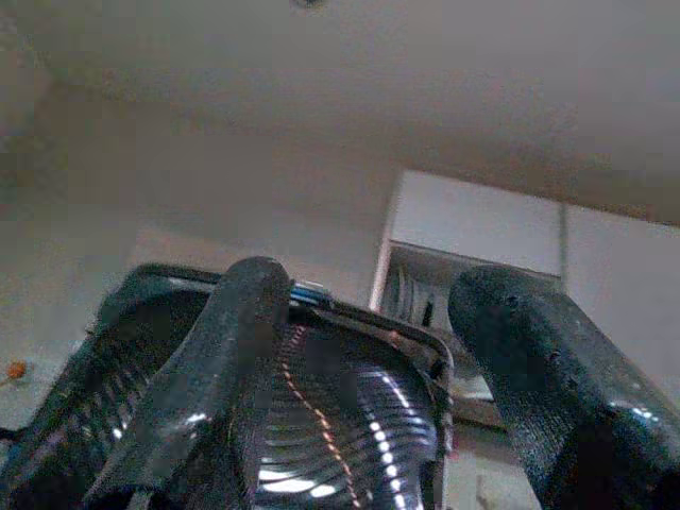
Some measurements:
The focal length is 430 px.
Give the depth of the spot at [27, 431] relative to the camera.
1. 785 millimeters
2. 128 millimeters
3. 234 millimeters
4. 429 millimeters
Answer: 4
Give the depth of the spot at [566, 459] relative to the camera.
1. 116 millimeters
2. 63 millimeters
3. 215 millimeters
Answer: 2
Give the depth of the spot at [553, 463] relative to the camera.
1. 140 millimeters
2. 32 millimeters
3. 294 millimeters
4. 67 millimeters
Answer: 4
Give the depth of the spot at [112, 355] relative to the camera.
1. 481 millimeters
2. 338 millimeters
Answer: 1
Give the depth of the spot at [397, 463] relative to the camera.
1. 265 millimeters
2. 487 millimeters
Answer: 2
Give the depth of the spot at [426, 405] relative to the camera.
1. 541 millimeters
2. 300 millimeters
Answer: 1
